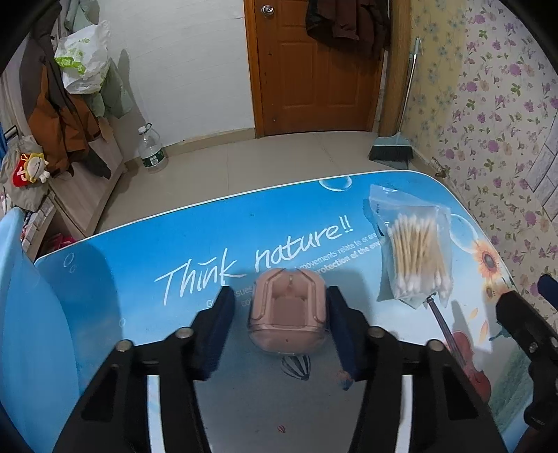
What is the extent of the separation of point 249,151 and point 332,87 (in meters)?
0.722

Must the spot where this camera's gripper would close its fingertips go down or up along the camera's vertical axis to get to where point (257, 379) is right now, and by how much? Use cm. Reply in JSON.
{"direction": "down", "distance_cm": 4.5}

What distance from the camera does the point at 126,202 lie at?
1.071 meters

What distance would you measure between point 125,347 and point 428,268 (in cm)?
16.5

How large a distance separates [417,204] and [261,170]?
3.557ft

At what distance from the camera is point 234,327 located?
0.394 feet

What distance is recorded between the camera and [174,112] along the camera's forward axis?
3.601 ft

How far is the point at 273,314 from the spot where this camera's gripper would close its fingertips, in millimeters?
32

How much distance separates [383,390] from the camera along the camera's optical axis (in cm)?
4.6

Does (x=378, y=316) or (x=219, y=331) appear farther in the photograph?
(x=378, y=316)

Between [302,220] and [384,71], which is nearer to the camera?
[302,220]

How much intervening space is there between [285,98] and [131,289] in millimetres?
1410

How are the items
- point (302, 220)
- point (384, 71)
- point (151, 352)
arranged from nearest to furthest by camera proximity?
1. point (151, 352)
2. point (302, 220)
3. point (384, 71)

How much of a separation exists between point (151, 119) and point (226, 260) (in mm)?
1457

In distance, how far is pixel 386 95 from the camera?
1.137m

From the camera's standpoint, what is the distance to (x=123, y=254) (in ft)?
0.514

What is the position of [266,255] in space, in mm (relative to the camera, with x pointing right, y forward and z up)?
(-9, 153, -14)

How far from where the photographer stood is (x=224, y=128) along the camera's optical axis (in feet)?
4.231

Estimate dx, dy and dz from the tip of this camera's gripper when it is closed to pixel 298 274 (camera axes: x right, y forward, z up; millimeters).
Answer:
(10, -19, 15)

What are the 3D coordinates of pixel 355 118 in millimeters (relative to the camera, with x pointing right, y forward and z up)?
(578, 1366, 879)

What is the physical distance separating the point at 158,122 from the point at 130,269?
141.4 cm

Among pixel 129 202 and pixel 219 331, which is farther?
pixel 129 202

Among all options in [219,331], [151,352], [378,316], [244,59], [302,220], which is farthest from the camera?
[244,59]

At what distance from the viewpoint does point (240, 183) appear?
43.08 inches

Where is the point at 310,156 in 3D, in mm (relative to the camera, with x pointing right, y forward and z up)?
(195, 1223, 478)

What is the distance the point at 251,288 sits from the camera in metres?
0.136

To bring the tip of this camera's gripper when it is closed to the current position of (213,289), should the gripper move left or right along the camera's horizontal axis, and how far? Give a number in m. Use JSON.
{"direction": "left", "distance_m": 0.044}
